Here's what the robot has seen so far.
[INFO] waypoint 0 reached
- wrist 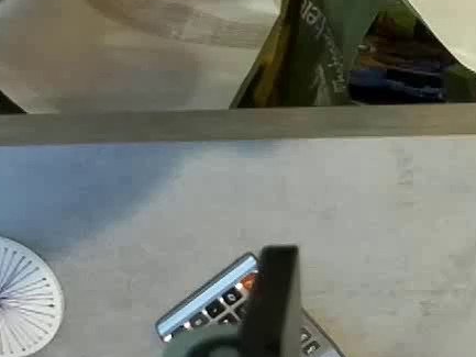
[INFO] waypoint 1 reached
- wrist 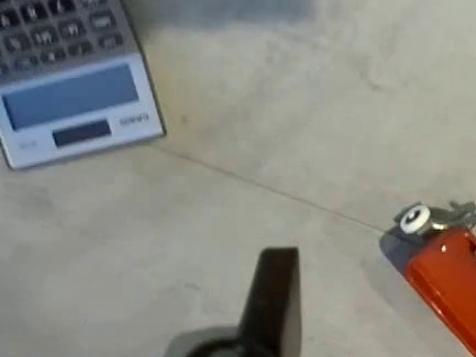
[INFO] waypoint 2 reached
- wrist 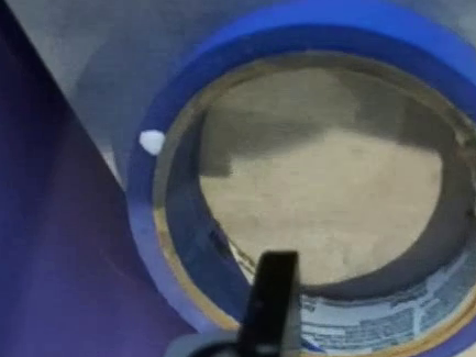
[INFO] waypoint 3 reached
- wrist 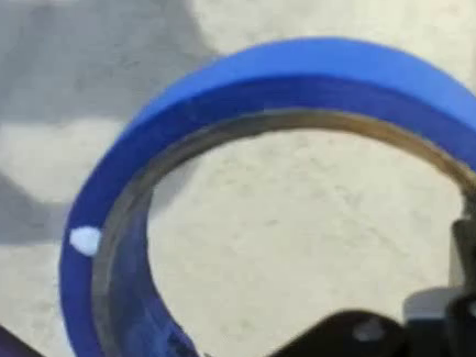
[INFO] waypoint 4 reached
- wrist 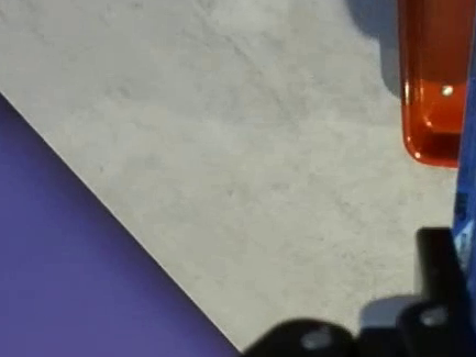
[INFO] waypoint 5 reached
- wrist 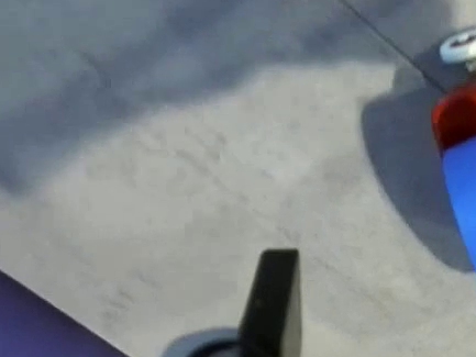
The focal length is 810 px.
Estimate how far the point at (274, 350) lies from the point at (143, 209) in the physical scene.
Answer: 28 cm.
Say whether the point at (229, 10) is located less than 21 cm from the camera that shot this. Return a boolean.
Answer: False
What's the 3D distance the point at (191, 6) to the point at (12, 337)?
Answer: 21 cm.
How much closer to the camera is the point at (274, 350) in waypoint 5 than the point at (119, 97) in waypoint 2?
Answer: 8 cm.
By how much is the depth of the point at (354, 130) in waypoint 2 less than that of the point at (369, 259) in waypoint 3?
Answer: 11 cm.
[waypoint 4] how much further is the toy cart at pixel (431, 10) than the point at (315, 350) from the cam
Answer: 14 cm.
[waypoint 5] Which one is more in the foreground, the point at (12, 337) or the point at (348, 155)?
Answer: The point at (348, 155).
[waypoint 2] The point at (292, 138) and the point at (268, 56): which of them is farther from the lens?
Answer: The point at (292, 138).
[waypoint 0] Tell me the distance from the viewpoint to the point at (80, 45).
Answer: 74 cm.
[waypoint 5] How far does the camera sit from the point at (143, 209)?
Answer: 40 cm.
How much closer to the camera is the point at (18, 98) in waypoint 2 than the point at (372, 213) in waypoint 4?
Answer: 14 cm.
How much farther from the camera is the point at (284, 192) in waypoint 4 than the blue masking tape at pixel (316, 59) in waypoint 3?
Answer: 22 cm.
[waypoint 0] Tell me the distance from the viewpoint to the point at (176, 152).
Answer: 57 cm.
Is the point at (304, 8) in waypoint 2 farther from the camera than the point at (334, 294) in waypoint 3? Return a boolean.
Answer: False
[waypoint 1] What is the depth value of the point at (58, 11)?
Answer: 48 cm.
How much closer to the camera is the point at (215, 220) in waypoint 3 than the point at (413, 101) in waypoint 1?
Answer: 19 cm.
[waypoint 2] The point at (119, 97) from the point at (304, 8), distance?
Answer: 6 cm.
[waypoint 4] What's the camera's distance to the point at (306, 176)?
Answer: 35 cm.
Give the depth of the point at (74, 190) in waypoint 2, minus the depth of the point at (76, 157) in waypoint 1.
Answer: -29 cm.
